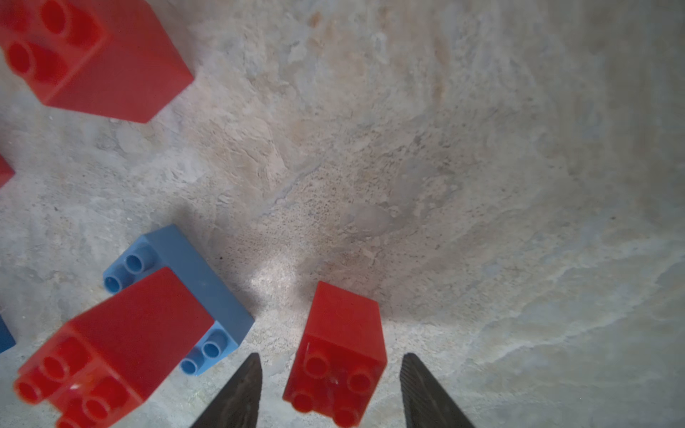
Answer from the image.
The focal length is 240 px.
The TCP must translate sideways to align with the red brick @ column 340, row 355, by 0.2 centimetres to the right.
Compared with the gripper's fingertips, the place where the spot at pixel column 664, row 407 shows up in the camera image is lower.
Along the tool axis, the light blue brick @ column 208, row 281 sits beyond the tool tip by 3.1 centimetres.
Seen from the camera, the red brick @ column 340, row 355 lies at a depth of 8.5 centimetres.
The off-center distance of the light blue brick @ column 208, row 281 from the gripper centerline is 6.2 centimetres to the left.
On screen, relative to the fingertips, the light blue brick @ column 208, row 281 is higher.
